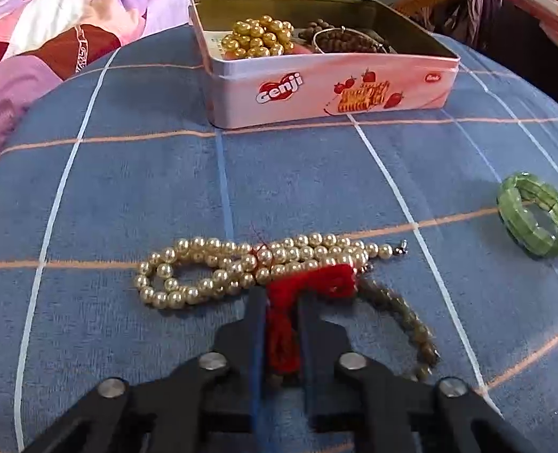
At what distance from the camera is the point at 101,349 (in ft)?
0.346

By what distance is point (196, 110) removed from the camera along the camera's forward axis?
0.670 feet

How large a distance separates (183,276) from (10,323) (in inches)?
3.30

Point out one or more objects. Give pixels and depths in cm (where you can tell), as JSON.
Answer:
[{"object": "grey bead bracelet", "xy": [413, 325]}, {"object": "pearl necklace", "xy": [221, 267]}, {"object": "pink tin", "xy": [328, 91], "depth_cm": 19.7}]

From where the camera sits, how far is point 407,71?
0.200 meters

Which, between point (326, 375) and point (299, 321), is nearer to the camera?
point (326, 375)

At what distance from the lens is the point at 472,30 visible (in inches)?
33.09

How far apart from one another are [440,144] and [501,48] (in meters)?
1.559

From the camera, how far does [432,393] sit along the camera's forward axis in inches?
2.45

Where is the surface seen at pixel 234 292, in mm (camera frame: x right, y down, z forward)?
(-18, 26, 128)

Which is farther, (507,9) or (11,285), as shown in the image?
(507,9)

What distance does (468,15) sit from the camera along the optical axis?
812 millimetres

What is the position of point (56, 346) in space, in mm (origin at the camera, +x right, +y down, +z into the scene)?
(-87, 48, 101)

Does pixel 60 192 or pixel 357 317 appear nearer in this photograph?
pixel 357 317

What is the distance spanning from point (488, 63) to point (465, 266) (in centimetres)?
33.0

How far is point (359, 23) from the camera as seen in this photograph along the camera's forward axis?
0.996ft

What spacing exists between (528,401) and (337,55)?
0.212 m

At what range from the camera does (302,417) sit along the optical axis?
10.1cm
